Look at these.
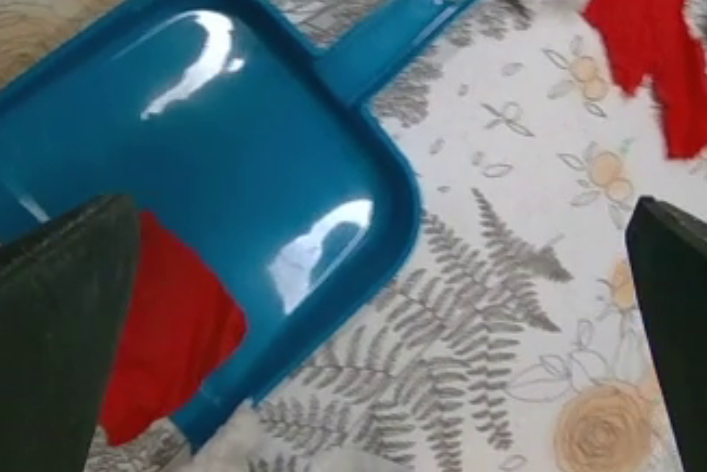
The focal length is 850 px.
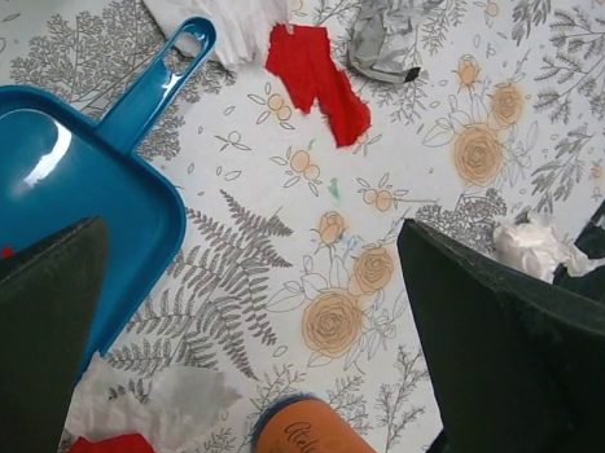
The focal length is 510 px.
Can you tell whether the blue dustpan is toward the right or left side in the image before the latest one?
left
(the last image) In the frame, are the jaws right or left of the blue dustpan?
right
